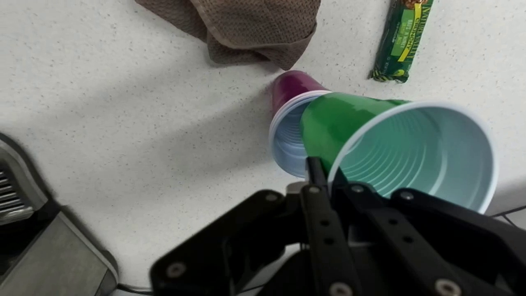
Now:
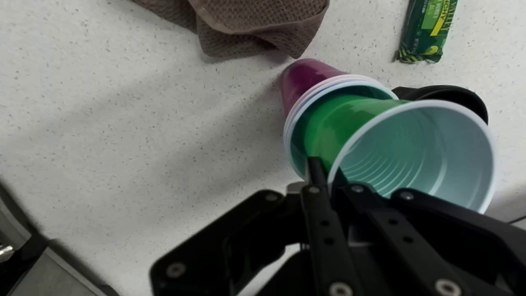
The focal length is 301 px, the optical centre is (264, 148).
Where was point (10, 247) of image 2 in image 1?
[31, 208]
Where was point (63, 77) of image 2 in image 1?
[91, 68]
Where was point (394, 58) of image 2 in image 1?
[369, 76]
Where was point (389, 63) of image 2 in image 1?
[365, 80]
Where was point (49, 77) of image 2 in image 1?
[78, 67]
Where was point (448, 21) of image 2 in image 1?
[413, 51]
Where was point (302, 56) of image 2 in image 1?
[292, 68]
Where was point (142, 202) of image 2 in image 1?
[145, 180]
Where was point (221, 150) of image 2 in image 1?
[217, 140]
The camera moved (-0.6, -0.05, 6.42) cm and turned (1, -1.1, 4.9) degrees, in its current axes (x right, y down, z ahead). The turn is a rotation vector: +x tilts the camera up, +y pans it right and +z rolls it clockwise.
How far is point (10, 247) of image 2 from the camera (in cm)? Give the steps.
In image 1: (31, 208)
Lens distortion: small
Without the rotation = (31, 208) rotated by (-1, 1.1, -4.9) degrees = (45, 232)
Disparity in x = 45 - 10 = 35 px
Pixels from centre = 45 - 264 = -219 px
Depth = (focal length · move right - pixels from centre · move ahead) / disparity = (301 · (-0.6) - (-219) · 6.42) / 35 = (-180.6 - (-1405.98)) / 35 = 1225.38 / 35 = 35.0 cm
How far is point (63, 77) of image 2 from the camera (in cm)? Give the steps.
In image 1: (91, 68)
Lens distortion: small
Without the rotation = (91, 68) rotated by (-1, 1.1, -4.9) degrees = (93, 89)
Disparity in x = 93 - 63 = 30 px
Pixels from centre = 93 - 264 = -171 px
Depth = (focal length · move right - pixels from centre · move ahead) / disparity = (301 · (-0.6) - (-171) · 6.42) / 30 = (-180.6 - (-1097.82)) / 30 = 917.22 / 30 = 30.6 cm
